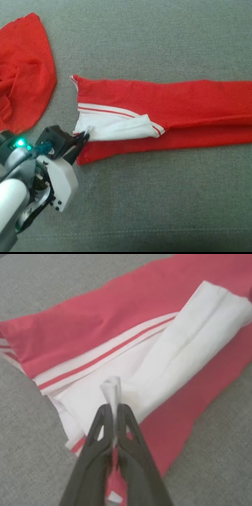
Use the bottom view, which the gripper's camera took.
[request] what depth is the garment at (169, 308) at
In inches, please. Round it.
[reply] About 7 inches.
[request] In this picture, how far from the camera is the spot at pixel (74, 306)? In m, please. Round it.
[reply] About 0.18 metres.
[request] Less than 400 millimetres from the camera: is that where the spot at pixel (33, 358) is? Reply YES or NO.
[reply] YES.
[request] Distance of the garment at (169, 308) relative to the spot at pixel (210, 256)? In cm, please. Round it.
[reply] About 8 centimetres.
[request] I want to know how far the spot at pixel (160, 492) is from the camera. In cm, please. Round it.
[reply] About 6 centimetres.
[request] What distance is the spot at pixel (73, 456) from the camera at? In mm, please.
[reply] About 153 millimetres.
